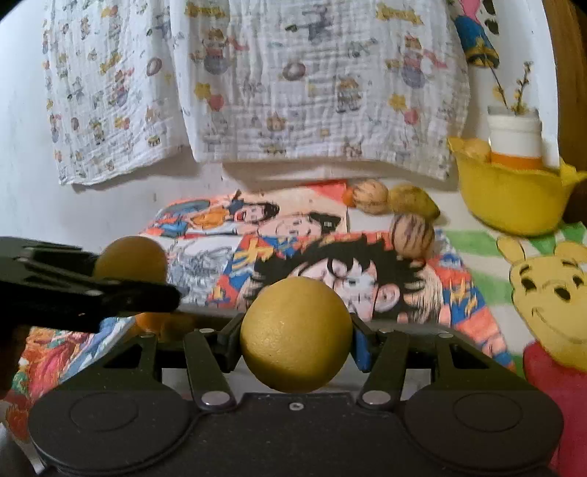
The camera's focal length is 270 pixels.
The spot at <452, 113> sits 332 millimetres from the camera.
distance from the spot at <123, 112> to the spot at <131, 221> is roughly 278 millimetres
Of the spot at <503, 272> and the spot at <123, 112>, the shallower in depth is the spot at <503, 272>.
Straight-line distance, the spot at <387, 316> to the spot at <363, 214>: 211 millimetres.
